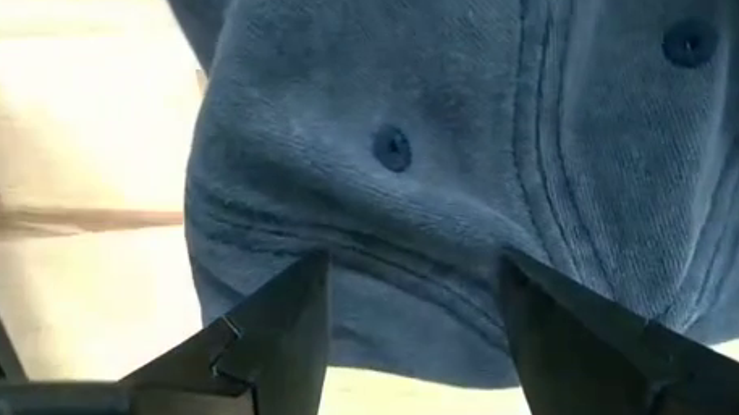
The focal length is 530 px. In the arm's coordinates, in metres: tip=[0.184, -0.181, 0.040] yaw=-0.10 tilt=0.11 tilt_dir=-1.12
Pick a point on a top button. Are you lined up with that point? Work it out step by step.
Top button: at (689, 42)
Spot straight below the gripper: (415, 274)
Gap right in the picture ≈ 0.058 m
Gap up in the picture ≈ 0.045 m
Picture right, in the arm's axes = (cos(yaw), sin(yaw)) = (cos(-0.10), sin(-0.10)) = (0.995, -0.100)
Picture up, in the arm's axes = (-sin(yaw), cos(yaw)) = (0.100, 0.995)
Move = gap right × picture right + gap up × picture up = 0.058 × (0.995, -0.100) + 0.045 × (0.100, 0.995) = (0.062, 0.039) m
Goal = tip + move = (0.184, -0.181) + (0.062, 0.039) = (0.246, -0.142) m
Length of the move = √(0.062² + 0.039²) = 0.073 m
Lined up (within 0.02 m)? 0.073 ≥ 0.02, so no
